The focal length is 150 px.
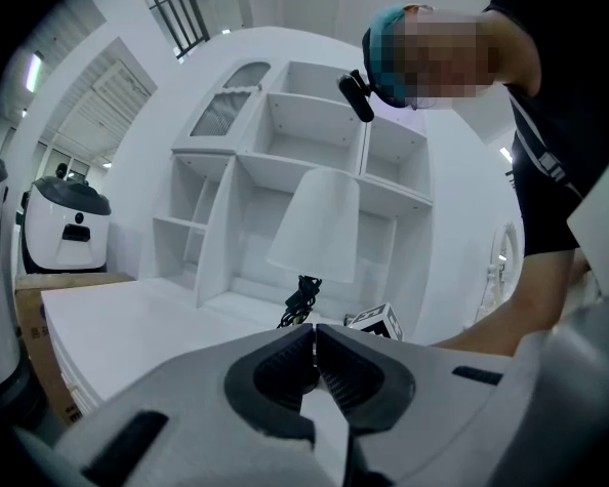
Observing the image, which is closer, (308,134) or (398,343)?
(398,343)

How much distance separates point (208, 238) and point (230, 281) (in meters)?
0.267

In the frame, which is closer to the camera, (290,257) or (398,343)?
(398,343)

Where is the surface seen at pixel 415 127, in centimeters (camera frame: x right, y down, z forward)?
(53.4, -57.8, 55.1)

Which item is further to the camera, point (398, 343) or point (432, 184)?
point (432, 184)

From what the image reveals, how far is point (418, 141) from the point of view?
0.495m

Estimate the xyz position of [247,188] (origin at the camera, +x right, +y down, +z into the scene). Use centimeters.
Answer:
(-23.3, -22.6, 59.9)

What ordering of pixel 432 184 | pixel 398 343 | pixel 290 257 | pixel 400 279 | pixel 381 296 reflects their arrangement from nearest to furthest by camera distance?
pixel 398 343 → pixel 290 257 → pixel 432 184 → pixel 400 279 → pixel 381 296

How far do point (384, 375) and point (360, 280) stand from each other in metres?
0.666

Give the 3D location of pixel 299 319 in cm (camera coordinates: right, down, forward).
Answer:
(-0.9, 13.1, 25.0)

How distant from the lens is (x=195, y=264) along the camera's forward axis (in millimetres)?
643

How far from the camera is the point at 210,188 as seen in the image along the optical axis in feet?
2.161

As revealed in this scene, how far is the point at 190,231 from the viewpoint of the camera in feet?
2.130

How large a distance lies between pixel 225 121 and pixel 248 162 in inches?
7.92

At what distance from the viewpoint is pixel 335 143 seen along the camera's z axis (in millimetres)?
687

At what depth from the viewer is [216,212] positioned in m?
0.433

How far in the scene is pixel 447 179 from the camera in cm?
61.0

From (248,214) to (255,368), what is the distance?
68.0cm

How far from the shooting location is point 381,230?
67.4 cm

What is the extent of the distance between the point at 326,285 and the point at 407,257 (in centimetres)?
35.4

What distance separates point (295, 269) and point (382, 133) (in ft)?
2.267

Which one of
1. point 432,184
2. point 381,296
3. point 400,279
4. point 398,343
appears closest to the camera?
point 398,343

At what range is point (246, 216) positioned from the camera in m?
0.659
